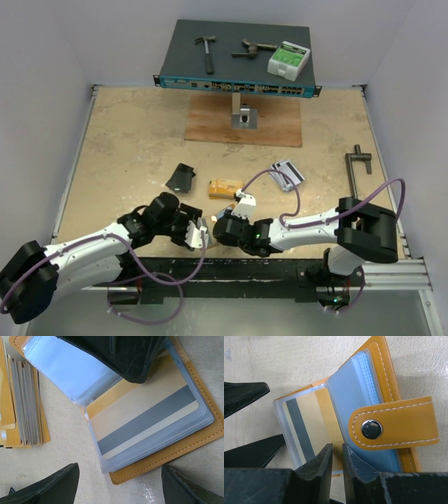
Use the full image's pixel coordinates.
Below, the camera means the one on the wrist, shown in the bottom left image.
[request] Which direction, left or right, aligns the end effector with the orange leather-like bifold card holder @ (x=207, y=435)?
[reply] right
